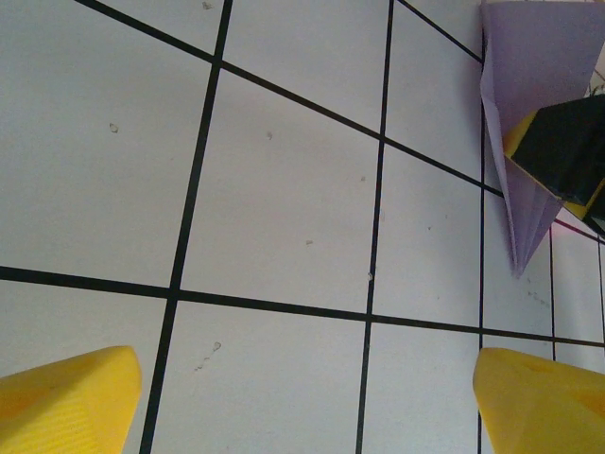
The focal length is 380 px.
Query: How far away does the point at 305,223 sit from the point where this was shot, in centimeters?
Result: Somewhere near 17.7 cm.
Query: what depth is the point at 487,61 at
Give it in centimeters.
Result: It's roughly 28.3 cm from the lens.
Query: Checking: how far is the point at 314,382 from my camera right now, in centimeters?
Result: 17.0 cm, roughly.
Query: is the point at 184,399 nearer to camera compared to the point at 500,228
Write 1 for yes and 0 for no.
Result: 1
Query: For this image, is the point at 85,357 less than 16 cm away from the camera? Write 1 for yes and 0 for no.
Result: 1
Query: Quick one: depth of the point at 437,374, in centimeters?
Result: Roughly 21.5 cm from the viewpoint.
